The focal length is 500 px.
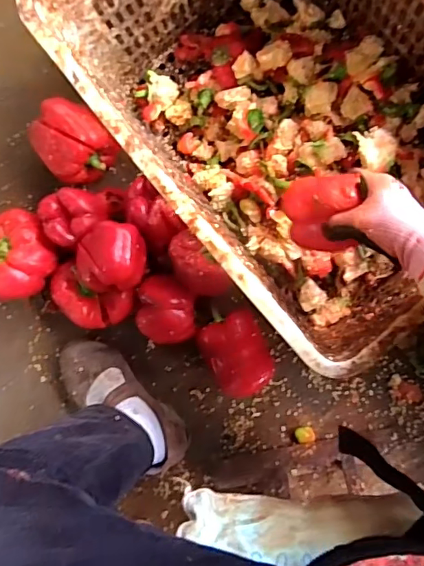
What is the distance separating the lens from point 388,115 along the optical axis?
61.2cm

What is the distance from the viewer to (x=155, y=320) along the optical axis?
0.711m

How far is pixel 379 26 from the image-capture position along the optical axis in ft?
2.001

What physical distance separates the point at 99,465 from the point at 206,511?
0.121 meters

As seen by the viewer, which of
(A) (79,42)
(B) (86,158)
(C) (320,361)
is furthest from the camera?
(B) (86,158)

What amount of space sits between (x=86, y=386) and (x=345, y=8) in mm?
661

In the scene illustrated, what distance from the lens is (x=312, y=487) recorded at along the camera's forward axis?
0.765m

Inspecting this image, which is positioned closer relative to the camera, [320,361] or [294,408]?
[320,361]

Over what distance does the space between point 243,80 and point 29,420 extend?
23.98 inches

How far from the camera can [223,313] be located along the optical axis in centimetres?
74.0

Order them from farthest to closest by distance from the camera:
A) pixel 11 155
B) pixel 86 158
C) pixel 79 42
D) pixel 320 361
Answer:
pixel 11 155, pixel 86 158, pixel 79 42, pixel 320 361

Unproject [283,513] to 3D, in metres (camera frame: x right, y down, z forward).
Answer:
(0.077, 0.234, 0.529)

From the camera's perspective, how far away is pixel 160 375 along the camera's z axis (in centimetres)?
79.3

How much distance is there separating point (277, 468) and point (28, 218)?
0.512 metres

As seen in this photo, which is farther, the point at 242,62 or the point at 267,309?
the point at 242,62

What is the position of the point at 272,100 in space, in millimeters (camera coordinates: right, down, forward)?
(89, -267, 692)

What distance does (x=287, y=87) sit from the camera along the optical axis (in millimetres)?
677

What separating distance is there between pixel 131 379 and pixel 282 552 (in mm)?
349

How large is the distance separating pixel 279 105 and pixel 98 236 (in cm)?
31.8

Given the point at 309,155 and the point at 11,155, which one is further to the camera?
the point at 11,155

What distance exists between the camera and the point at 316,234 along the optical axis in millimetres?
515

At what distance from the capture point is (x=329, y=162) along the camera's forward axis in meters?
0.635

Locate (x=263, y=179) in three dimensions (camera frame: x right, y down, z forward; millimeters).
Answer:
(74, -147, 681)
